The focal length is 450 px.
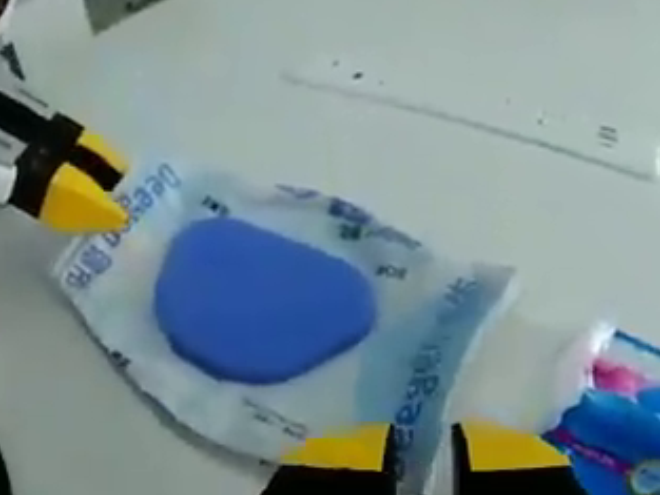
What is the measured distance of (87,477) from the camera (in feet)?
0.495

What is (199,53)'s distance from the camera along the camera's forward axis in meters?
0.429

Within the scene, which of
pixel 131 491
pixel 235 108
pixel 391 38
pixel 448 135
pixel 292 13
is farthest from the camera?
pixel 292 13

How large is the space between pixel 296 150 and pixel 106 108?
22.8cm

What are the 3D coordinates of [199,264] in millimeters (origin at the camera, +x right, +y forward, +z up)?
(-63, 207, -8)

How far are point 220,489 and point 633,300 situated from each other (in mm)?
194

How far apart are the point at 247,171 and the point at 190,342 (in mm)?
128

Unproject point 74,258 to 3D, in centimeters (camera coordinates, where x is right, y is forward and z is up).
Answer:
(-14.1, 21.5, -0.8)

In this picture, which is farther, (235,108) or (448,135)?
(235,108)

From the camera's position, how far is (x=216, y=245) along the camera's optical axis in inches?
8.41

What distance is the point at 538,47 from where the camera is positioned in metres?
0.361

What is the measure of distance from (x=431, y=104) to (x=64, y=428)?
301 mm

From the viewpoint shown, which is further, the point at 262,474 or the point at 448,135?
the point at 448,135

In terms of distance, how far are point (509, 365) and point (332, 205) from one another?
118 mm

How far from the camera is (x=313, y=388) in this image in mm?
161

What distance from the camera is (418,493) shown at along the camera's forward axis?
0.114 m

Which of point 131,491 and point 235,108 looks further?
point 235,108

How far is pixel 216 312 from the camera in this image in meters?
0.186

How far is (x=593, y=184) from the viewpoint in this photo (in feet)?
0.739

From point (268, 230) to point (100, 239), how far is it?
9.8cm

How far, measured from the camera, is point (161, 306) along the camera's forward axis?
0.193 m

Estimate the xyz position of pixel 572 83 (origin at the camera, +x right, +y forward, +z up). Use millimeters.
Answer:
(195, 308, 136)

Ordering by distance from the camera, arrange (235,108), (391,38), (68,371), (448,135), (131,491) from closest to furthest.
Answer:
(131,491)
(68,371)
(448,135)
(235,108)
(391,38)
